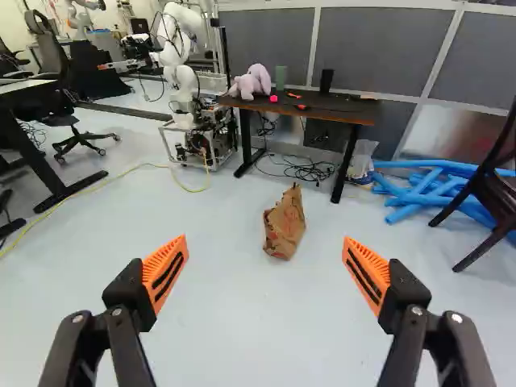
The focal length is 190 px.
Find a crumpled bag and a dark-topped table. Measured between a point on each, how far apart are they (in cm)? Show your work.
Crumpled bag: pixel (285, 224), depth: about 107.3 cm
Dark-topped table: pixel (355, 111), depth: about 115.8 cm
Offset across the image: about 80.1 cm
Depth offset = 115.8 - 107.3 = 8.5 cm
Total distance = sqrt(offset across the image^2 + depth offset^2) = sqrt(80.1^2 + 8.5^2) = 80.5 cm
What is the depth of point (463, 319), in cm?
9.6
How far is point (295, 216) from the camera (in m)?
1.15
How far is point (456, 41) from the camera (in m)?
1.11
